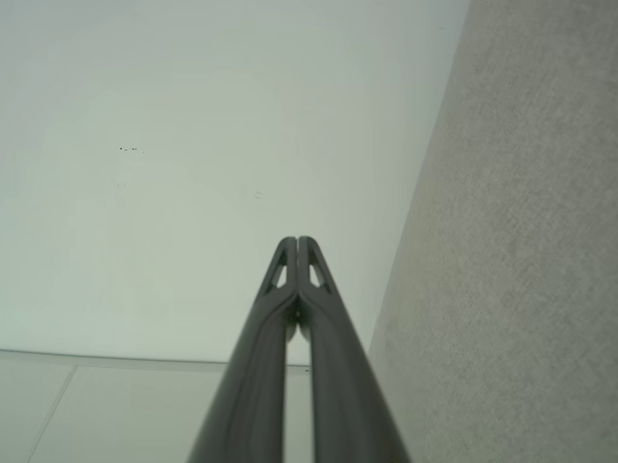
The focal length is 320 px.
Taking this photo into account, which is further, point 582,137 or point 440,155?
point 440,155

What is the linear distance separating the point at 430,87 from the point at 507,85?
34.2 centimetres

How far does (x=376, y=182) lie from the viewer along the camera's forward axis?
25.00 inches

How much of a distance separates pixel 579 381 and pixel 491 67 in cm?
21.6

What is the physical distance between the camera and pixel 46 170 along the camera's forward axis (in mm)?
584

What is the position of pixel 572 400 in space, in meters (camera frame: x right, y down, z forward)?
(0.135, 0.087, 0.163)

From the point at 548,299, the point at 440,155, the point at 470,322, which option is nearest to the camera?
the point at 548,299

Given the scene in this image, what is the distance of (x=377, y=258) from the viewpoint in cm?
75.0

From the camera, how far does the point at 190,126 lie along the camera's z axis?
0.574 m

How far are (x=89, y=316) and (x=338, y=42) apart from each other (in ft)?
2.864

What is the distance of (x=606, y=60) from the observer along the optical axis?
147mm

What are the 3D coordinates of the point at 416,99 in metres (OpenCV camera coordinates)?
(0.182, -0.225, 0.540)

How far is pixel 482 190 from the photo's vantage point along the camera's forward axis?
0.245m

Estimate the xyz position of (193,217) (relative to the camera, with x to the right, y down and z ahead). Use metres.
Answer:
(-0.240, -0.030, 0.649)

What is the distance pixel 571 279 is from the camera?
0.165 meters

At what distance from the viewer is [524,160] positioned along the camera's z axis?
7.89 inches

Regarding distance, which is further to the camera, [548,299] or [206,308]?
[206,308]

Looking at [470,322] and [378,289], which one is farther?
[378,289]

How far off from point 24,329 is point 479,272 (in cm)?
112.8

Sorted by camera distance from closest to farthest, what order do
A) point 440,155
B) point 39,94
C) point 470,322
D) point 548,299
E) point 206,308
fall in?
point 548,299, point 470,322, point 440,155, point 39,94, point 206,308

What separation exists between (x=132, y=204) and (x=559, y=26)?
67.9 cm

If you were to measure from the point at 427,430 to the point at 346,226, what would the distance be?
0.433m

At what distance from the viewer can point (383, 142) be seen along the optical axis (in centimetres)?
58.6
